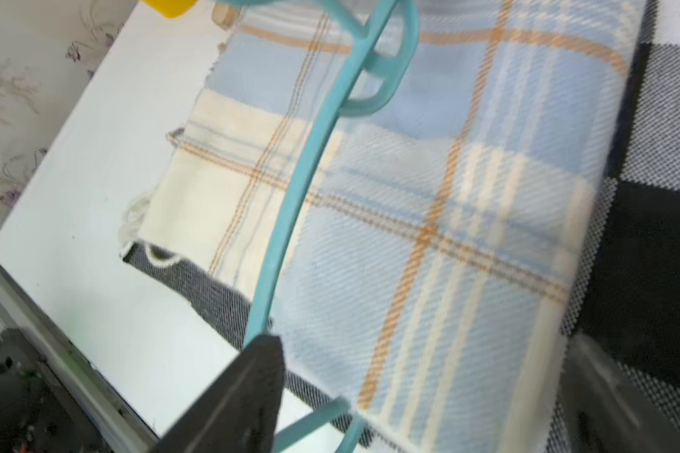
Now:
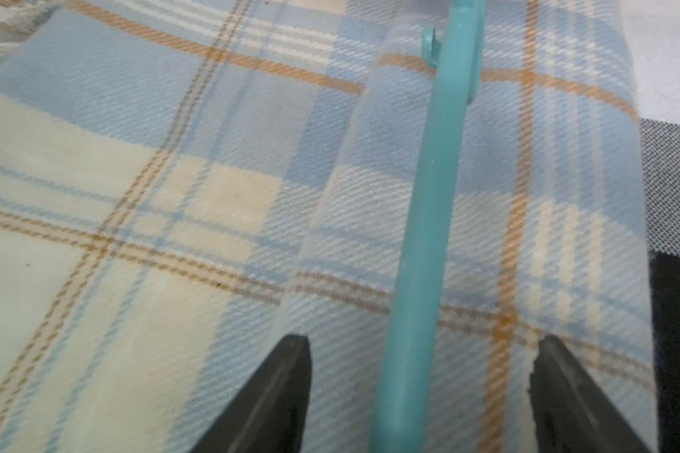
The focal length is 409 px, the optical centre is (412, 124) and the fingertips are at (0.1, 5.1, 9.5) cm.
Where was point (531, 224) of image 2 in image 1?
[462, 164]
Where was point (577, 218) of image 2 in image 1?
[501, 159]
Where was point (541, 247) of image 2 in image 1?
[468, 181]
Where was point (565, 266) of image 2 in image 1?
[483, 196]
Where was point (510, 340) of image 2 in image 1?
[427, 245]
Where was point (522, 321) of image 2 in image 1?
[440, 233]
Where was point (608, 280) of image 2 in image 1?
[518, 209]
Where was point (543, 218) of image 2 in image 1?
[472, 159]
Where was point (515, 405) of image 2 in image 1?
[418, 285]
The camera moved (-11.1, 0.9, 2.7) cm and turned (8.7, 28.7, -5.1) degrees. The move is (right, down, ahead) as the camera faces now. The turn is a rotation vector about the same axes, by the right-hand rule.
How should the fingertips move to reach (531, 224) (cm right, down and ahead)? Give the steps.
Match in image 1: (462, 164)
Lens distortion: small
Without the rotation = (462, 164) rotated by (-8.7, -28.7, 5.1) degrees = (240, 230)
Parallax in x = 240 - 531 = -291 px
Pixels from centre = 240 - 412 = -172 px
Depth = (focal length * move right - pixels from centre * move ahead) / parallax = (409 * (-11.1) - (-172) * 2.7) / (-291) = (-4539.9 - (-464.4)) / (-291) = -4075.5 / (-291) = 14.0 cm
Right of the camera ≈ 4.1 cm
Down from the camera ≈ 3.2 cm
From the fingertips = (right, down, depth) - fingertips = (4.1, 3.2, 14.0) - (0.1, 5.1, 9.5) = (4.0, -1.9, 4.5) cm
Would the fingertips close on that exact spot? no
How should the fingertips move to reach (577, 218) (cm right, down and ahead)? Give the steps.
Match in image 1: (501, 159)
Lens distortion: small
Without the rotation = (501, 159) rotated by (-8.7, -28.7, 5.1) degrees = (284, 224)
Parallax in x = 284 - 577 = -293 px
Pixels from centre = 284 - 412 = -128 px
Depth = (focal length * move right - pixels from centre * move ahead) / parallax = (409 * (-11.1) - (-128) * 2.7) / (-293) = (-4539.9 - (-345.6)) / (-293) = -4194.3 / (-293) = 14.3 cm
Right of the camera ≈ 5.8 cm
Down from the camera ≈ 3.1 cm
From the fingertips = (right, down, depth) - fingertips = (5.8, 3.1, 14.3) - (0.1, 5.1, 9.5) = (5.7, -2.0, 4.8) cm
Would the fingertips close on that exact spot? no
